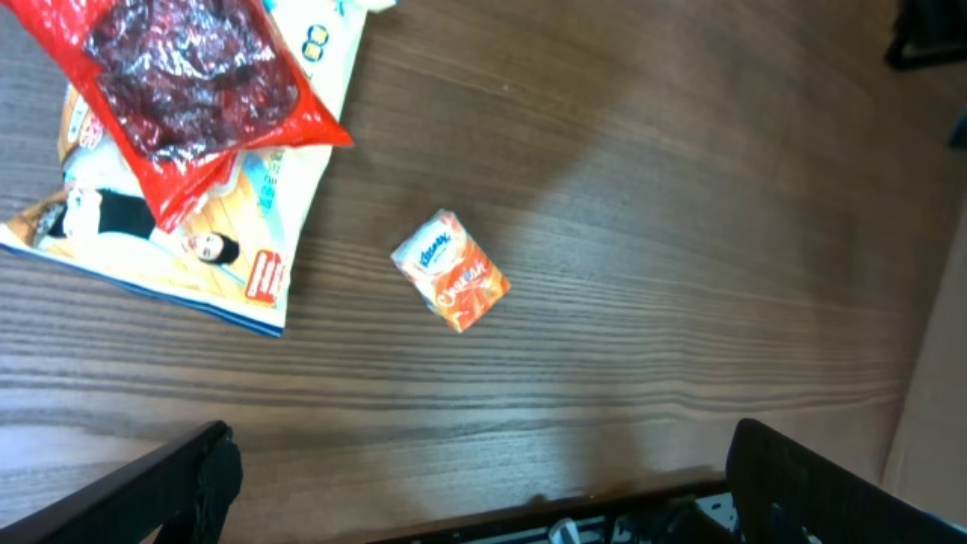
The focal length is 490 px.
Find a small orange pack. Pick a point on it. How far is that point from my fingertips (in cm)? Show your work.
Where the fingertips would meet: at (476, 447), depth ~ 9.5 cm
Small orange pack: at (452, 271), depth ~ 33.1 cm
Ahead = object depth - fingertip depth = 33.1 - 9.5 = 23.6 cm
Right of the fingertips ~ -1.8 cm
Down from the fingertips ~ -3.5 cm
Distance = sqrt(ahead**2 + right**2 + down**2) = sqrt(23.6**2 + (-1.8)**2 + (-3.5)**2) = 23.9 cm
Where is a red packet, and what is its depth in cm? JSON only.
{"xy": [189, 91], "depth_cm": 22.4}
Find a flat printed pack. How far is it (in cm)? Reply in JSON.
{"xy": [182, 241], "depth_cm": 24.3}
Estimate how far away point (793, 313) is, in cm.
57.7
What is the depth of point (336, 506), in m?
0.357
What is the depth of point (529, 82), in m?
0.366
